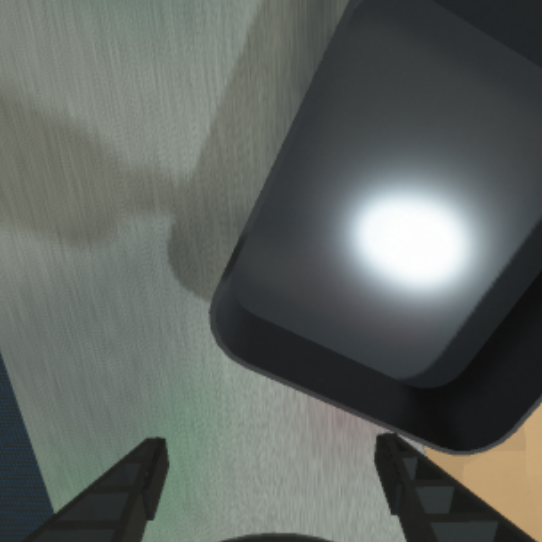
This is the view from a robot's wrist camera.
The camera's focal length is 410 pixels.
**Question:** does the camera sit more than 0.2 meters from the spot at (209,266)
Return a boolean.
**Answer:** True

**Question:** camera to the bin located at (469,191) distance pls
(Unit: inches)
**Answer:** 11.3 inches.

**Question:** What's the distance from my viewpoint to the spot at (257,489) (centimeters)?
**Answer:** 37.5 centimeters.

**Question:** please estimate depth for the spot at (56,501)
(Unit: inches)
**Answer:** 15.2 inches.

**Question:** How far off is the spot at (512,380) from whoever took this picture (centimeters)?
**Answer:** 27.4 centimeters.

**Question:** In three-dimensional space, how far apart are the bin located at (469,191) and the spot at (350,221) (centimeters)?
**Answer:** 8.2 centimeters.

